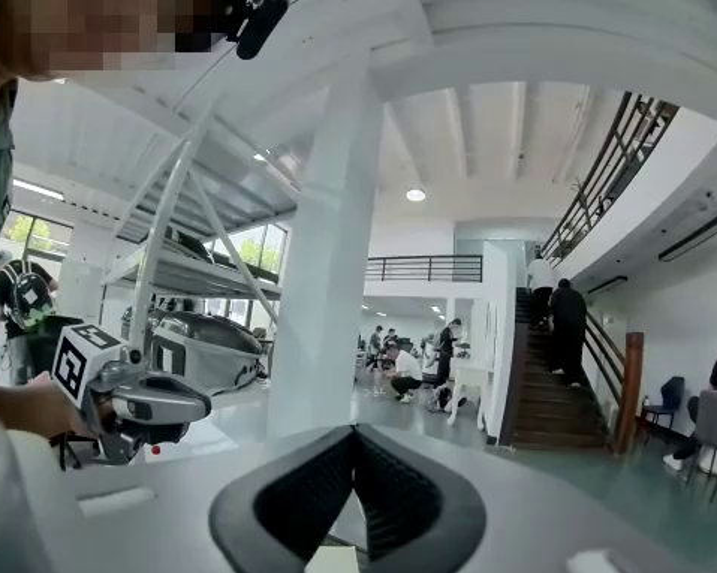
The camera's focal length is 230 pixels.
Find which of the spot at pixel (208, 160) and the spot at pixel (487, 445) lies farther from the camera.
the spot at pixel (487, 445)
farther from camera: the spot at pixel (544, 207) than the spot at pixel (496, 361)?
yes
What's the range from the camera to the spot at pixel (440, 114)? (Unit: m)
4.26 meters
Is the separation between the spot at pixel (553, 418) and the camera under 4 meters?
yes
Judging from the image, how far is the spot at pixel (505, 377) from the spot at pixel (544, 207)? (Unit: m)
5.63 meters
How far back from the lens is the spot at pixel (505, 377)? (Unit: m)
1.92 meters
